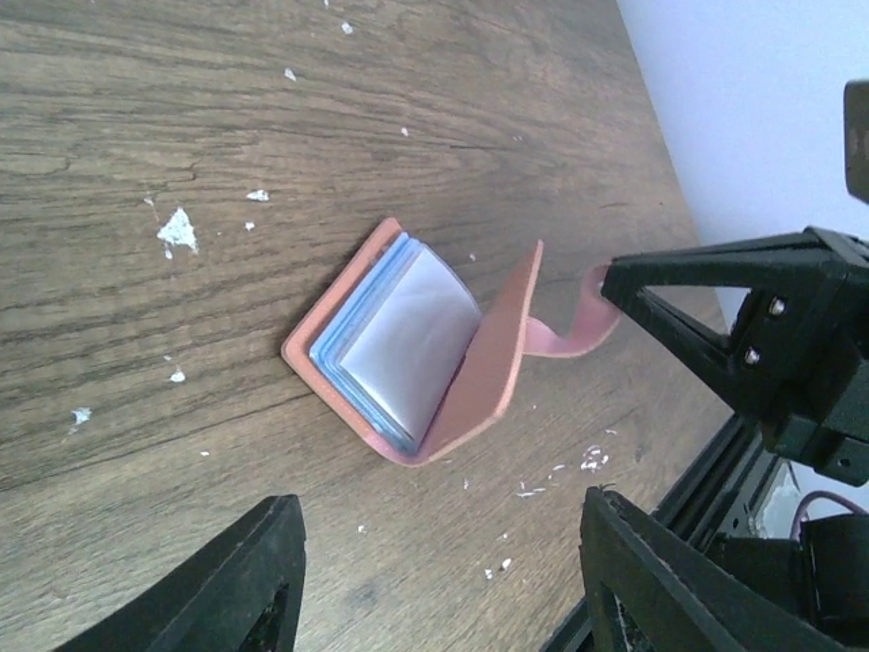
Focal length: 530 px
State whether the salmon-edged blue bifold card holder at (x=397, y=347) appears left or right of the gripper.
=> Left.
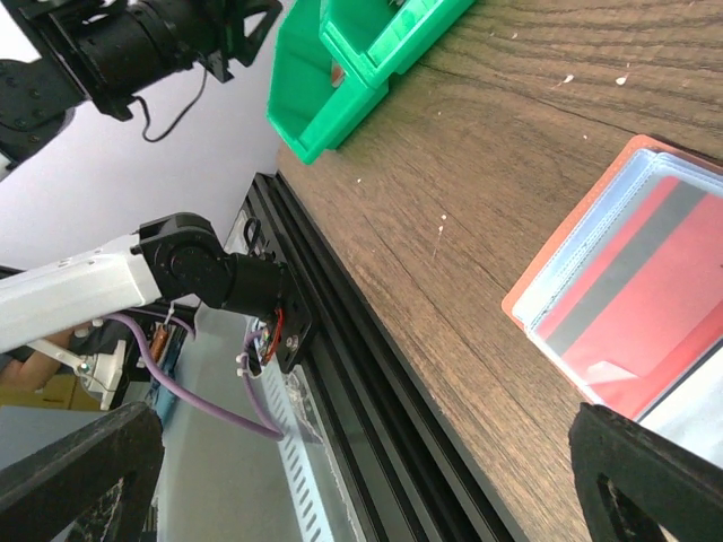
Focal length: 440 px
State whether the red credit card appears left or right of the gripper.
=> Right.
